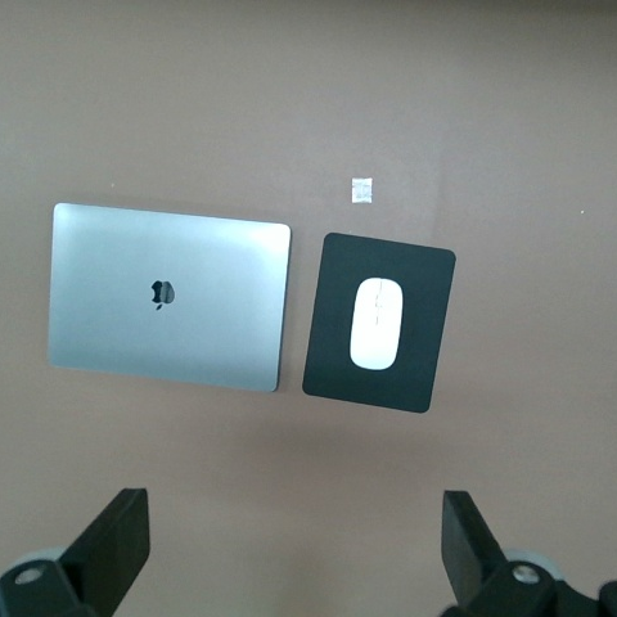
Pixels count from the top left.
Using the camera axes x right, y down, z forward, what are the x, y, z coordinates of the white mouse in millimetres?
(64, -22, 619)
With the camera at the origin and axes x right, y down, z forward, what are the coordinates of the silver laptop in millimetres?
(-202, -22, 627)
Give the small white scrap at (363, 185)'s coordinates in the camera frame, in millimetres, with axes x right, y down, z forward.
(43, -156, 606)
